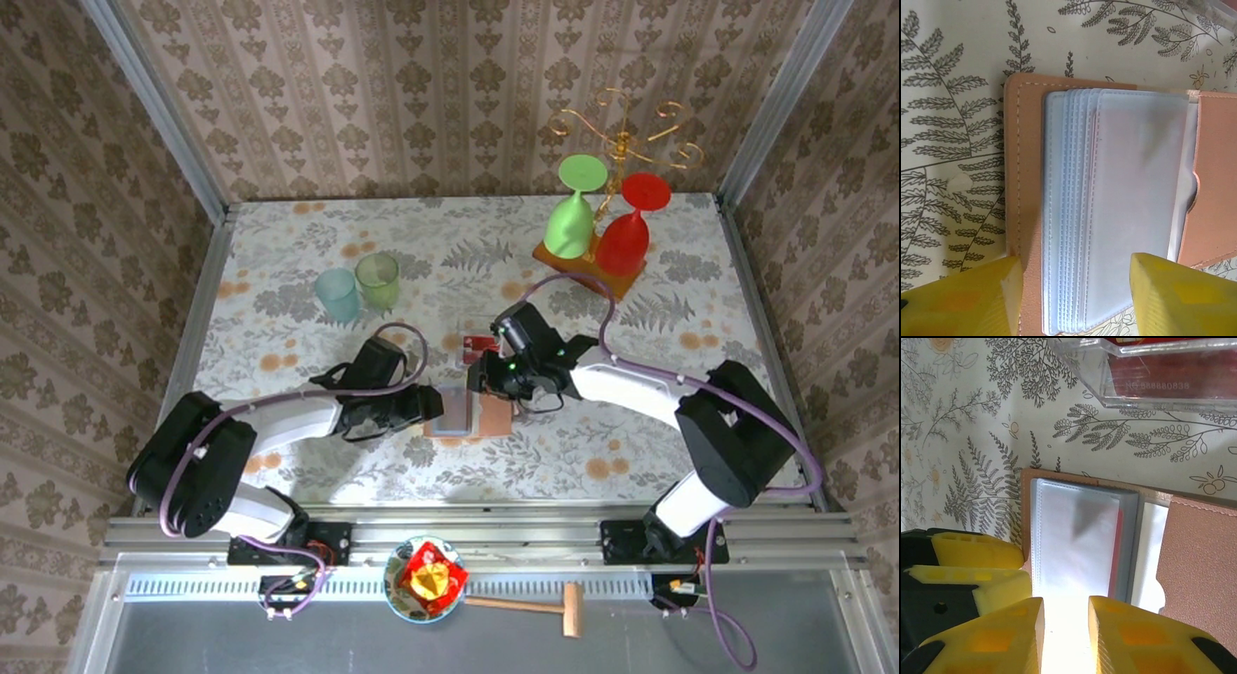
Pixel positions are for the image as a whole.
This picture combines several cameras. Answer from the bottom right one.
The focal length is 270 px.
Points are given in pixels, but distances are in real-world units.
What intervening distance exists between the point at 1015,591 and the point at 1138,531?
0.240 ft

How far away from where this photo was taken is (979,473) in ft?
0.729

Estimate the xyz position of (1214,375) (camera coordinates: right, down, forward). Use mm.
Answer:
(51, -46, 97)

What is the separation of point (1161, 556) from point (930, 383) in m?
0.243

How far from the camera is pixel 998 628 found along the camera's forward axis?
70 mm

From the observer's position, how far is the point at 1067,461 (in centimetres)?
16.6

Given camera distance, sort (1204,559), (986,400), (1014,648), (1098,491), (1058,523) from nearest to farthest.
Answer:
1. (1014,648)
2. (1204,559)
3. (1098,491)
4. (1058,523)
5. (986,400)

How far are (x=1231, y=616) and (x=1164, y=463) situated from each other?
7.1 cm

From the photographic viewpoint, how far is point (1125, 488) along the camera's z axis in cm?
14.5

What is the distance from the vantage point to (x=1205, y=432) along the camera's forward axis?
0.389ft

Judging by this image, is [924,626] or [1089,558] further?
[1089,558]

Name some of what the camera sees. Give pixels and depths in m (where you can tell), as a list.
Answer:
- clear box [1089,373]
- card [1119,541]: 0.139 m

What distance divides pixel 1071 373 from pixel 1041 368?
0.078 feet

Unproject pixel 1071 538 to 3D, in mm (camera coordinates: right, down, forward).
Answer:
(2, 19, 157)

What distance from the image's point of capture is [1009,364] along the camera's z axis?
7.06 inches

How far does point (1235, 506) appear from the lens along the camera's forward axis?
0.117m

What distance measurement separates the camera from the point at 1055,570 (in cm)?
17.0

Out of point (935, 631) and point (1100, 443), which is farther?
point (1100, 443)
